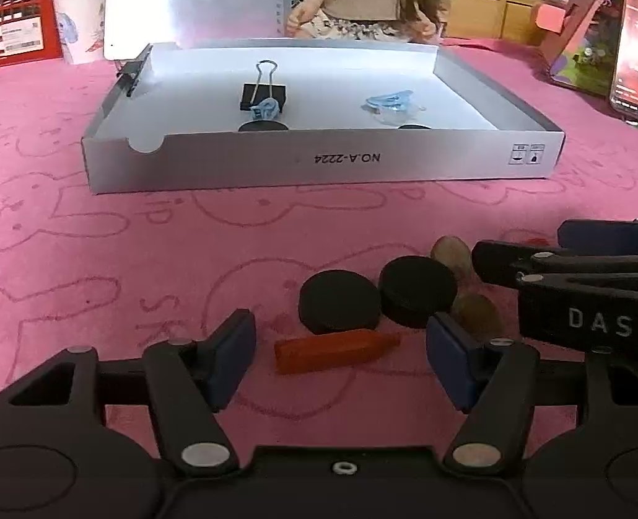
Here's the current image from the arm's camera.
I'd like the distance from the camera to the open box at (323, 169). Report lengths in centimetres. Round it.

25 centimetres

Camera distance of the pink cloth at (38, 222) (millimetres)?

217 millimetres

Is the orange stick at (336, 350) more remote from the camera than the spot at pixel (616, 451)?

yes

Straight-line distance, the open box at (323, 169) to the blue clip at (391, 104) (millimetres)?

127 millimetres

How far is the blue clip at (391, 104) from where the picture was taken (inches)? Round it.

14 inches

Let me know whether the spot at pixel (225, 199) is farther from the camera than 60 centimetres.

no

